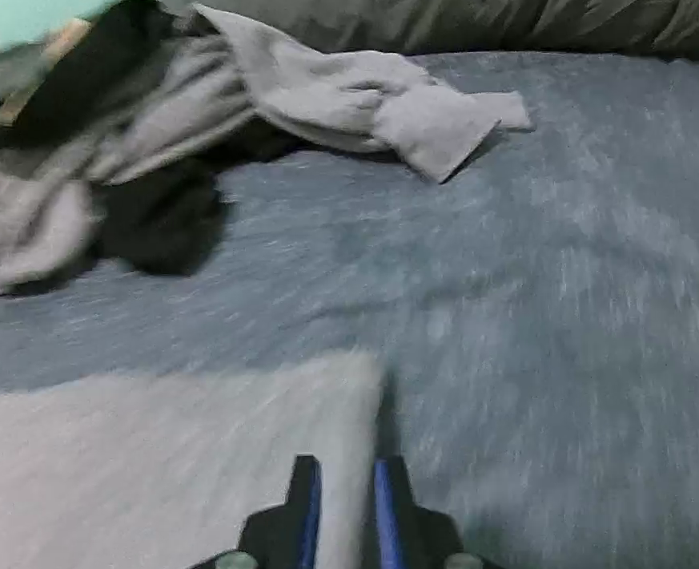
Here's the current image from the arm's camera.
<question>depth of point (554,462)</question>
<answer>18.9 centimeters.</answer>
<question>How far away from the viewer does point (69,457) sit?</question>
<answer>22.5 centimeters.</answer>
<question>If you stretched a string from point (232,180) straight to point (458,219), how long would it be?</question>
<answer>20.5 centimeters.</answer>
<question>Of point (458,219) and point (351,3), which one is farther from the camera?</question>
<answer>Point (351,3).</answer>
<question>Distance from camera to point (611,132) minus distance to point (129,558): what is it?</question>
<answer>19.2 centimeters.</answer>
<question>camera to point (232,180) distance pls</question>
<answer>41.7 centimeters.</answer>
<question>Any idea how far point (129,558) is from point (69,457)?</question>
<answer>8.5 centimeters.</answer>
